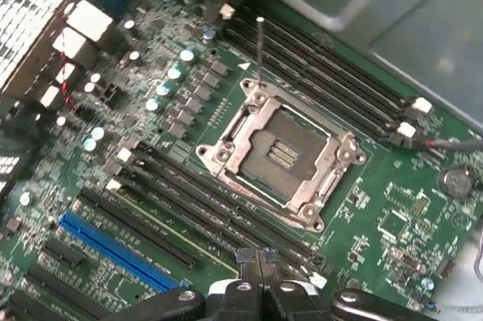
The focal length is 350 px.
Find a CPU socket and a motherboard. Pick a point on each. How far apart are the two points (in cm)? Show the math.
CPU socket: pixel (281, 154), depth ≈ 24.4 cm
Motherboard: pixel (207, 156), depth ≈ 24.2 cm
Gap across the image ≈ 5.1 cm
Depth gap = 24.4 - 24.2 = 0.2 cm
Distance = √(gap across the image² + depth gap²) = √(5.1² + 0.2²) = 5.1 cm
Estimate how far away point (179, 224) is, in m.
0.239
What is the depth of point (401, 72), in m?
0.244
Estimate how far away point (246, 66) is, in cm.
24.8
